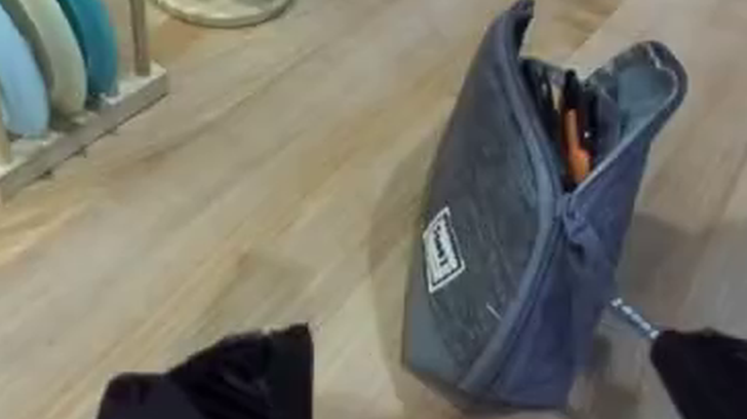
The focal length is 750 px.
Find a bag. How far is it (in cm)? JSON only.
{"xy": [518, 239], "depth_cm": 29.4}
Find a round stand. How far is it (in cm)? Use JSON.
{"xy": [216, 1], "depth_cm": 51.0}
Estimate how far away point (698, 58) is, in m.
0.56
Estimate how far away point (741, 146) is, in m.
0.49
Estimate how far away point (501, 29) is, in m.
0.35
